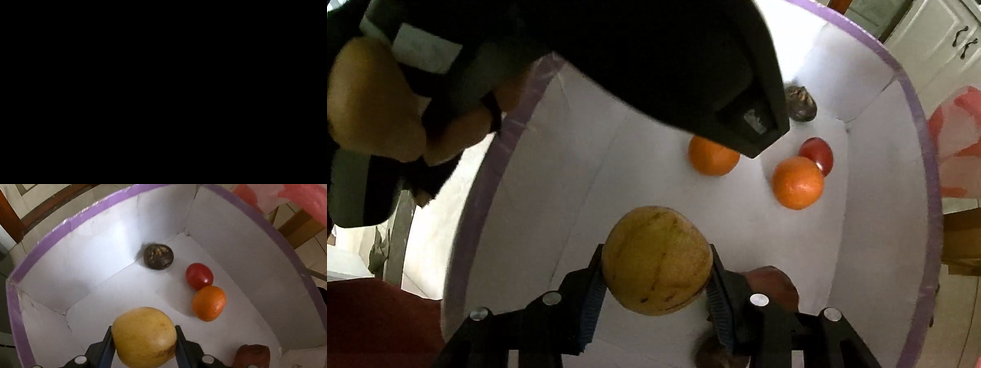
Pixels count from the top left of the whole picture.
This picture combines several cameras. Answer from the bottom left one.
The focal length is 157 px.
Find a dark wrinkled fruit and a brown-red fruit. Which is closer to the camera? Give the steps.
Dark wrinkled fruit: at (158, 255), depth ≈ 20.3 cm
Brown-red fruit: at (251, 357), depth ≈ 13.7 cm
Compare the depths: 13.7 < 20.3
Closer to the camera: brown-red fruit
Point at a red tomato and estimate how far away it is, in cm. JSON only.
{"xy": [198, 276], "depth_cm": 18.9}
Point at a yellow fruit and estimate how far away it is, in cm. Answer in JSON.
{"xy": [144, 337], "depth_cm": 8.8}
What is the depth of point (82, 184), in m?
0.976
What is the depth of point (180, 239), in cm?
23.8
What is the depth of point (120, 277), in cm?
21.3
